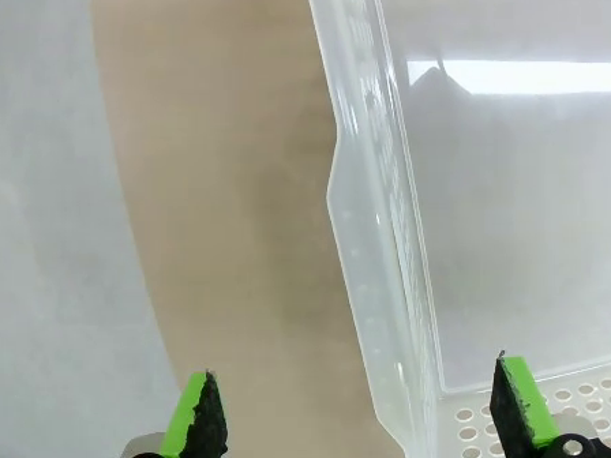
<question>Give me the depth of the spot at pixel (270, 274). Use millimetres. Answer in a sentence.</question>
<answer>Seen from the camera, the spot at pixel (270, 274) lies at a depth of 208 millimetres.</answer>
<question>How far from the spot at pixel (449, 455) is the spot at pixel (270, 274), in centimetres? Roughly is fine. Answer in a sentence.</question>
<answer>The distance separating the spot at pixel (270, 274) and the spot at pixel (449, 455) is roughly 11 centimetres.</answer>
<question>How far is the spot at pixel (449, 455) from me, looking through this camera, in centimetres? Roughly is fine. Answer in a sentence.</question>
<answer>Measured from the camera, the spot at pixel (449, 455) is 19 centimetres away.</answer>
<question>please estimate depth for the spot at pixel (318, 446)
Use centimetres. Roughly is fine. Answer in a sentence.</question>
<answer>The camera is separated from the spot at pixel (318, 446) by 24 centimetres.</answer>
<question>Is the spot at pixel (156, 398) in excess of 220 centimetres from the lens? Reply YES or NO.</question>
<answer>NO</answer>
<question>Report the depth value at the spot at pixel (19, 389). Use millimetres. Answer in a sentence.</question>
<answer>The spot at pixel (19, 389) is at a depth of 1452 millimetres.</answer>
